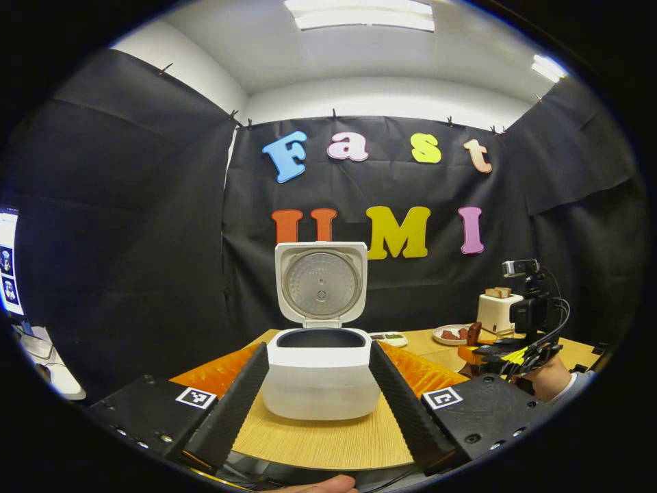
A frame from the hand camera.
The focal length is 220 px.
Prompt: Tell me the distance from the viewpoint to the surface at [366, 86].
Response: 59.1 in

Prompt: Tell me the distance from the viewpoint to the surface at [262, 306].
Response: 42.8 in

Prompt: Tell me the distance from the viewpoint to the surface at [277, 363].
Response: 10.9 in

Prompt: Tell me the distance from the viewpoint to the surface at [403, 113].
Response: 46.9 in

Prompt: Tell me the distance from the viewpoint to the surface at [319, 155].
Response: 45.1 in

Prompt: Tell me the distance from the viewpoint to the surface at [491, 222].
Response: 42.0 in

